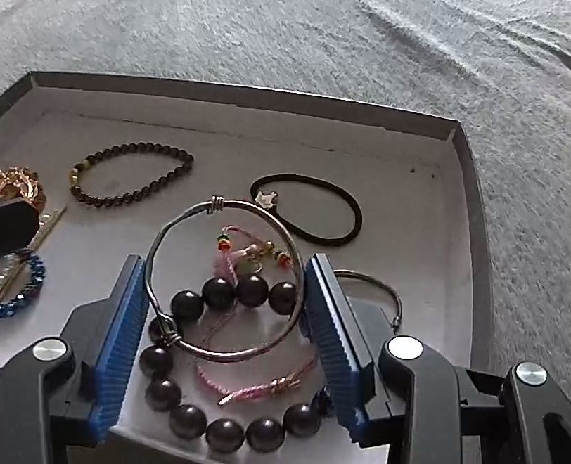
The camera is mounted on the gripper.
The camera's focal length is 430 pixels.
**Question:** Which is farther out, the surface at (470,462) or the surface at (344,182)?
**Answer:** The surface at (344,182) is the more distant one.

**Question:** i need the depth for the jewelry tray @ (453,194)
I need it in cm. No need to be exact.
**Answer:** That's 22 centimeters.

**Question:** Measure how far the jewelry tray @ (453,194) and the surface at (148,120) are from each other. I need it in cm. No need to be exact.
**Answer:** Approximately 20 centimeters.

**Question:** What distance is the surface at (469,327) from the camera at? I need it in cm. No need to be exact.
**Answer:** I'd say 17 centimeters.

